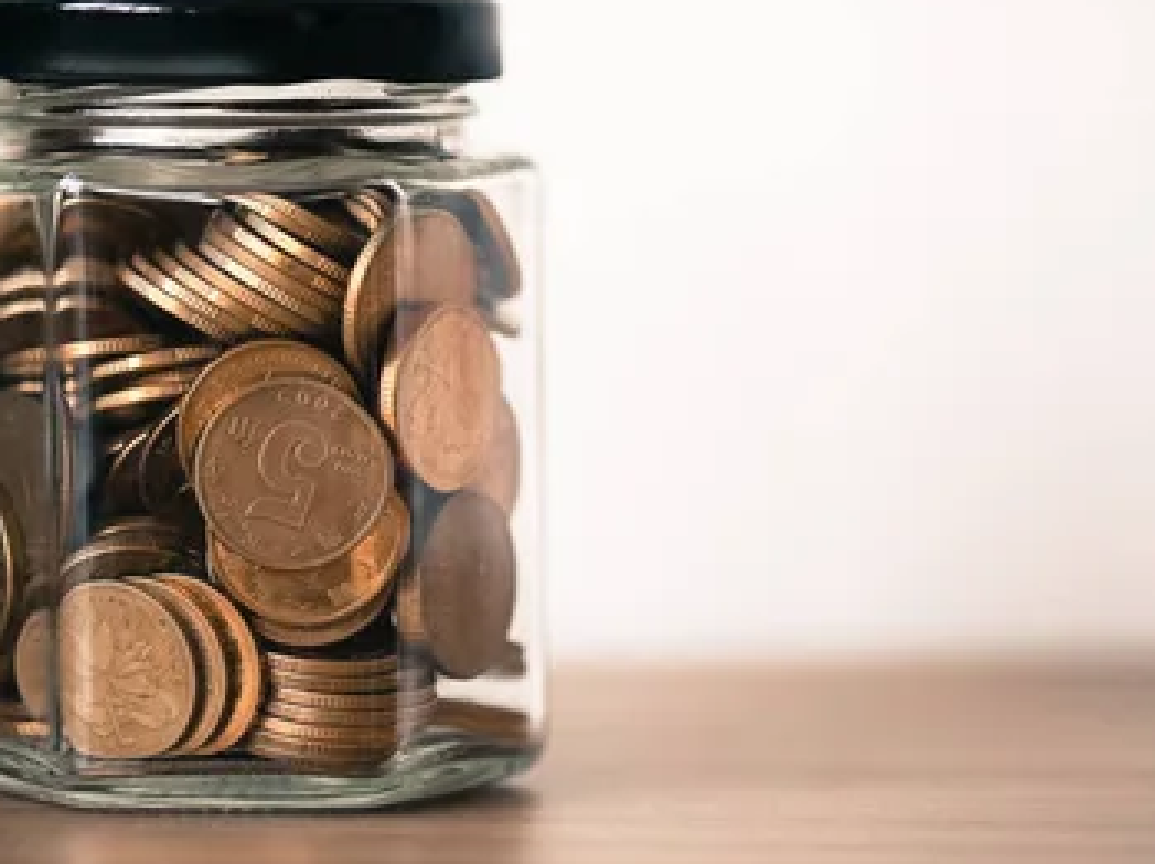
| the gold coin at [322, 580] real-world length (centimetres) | 1.9 |
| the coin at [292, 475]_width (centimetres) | 2.0 |
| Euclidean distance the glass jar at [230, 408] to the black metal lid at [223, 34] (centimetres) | 3.9 |
